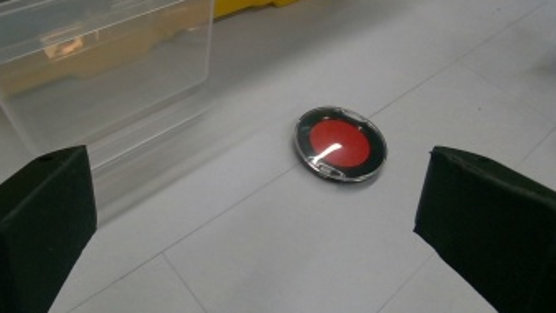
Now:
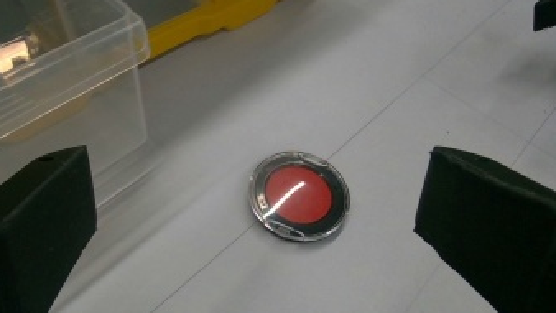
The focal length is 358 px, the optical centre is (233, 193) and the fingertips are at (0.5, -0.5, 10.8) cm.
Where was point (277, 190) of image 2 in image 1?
[320, 137]
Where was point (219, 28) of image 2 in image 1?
[269, 2]
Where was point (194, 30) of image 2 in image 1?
[248, 0]
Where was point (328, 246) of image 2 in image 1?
[365, 189]
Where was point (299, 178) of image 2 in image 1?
[340, 129]
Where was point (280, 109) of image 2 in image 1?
[323, 74]
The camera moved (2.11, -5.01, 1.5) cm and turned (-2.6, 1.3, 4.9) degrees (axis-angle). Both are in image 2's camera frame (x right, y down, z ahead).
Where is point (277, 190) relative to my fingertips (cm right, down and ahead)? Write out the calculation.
In image 1: (320, 137)
Lens distortion: small
Corrected for the turn = (320, 137) rotated by (2.6, -1.3, -4.9) degrees = (306, 114)
Disparity in y = 114 - 190 = -76 px
Pixels from centre = 114 - 193 = -79 px
Depth = (focal length · move down - pixels from centre · move ahead) / disparity = (358 · (-5.01) - (-79) · 1.5) / (-76) = (-1793.58 - (-118.5)) / (-76) = -1675.08 / (-76) = 22.0 cm
Right of the camera = (x - centre x) · depth / focal length = (277 - 233) · 22.0 / 358 = 2.7 cm
Down from the camera = (y - centre y) · depth / focal length = (190 - 193) · 22.0 / 358 = -0.2 cm
From the fingertips = (right, down, depth) - fingertips = (2.7, -0.2, 22.0) - (0.5, -0.5, 10.8) = (2.2, 0.3, 11.2) cm
Is that point where the fingertips would close? no
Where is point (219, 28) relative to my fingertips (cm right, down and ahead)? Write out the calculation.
In image 1: (269, 2)
Lens distortion: small
Corrected for the turn = (269, 2) rotated by (2.6, -1.3, -4.9) degrees = (244, -21)
Disparity in y = -21 - 28 = -49 px
Pixels from centre = -21 - 193 = -214 px
Depth = (focal length · move down - pixels from centre · move ahead) / disparity = (358 · (-5.01) - (-214) · 1.5) / (-49) = (-1793.58 - (-321)) / (-49) = -1472.58 / (-49) = 30.1 cm
Right of the camera = (x - centre x) · depth / focal length = (219 - 233) · 30.1 / 358 = -1.2 cm
Down from the camera = (y - centre y) · depth / focal length = (28 - 193) · 30.1 / 358 = -13.9 cm
From the fingertips = (right, down, depth) - fingertips = (-1.2, -13.9, 30.1) - (0.5, -0.5, 10.8) = (-1.7, -13.4, 19.3) cm
Is that point where the fingertips would close? no
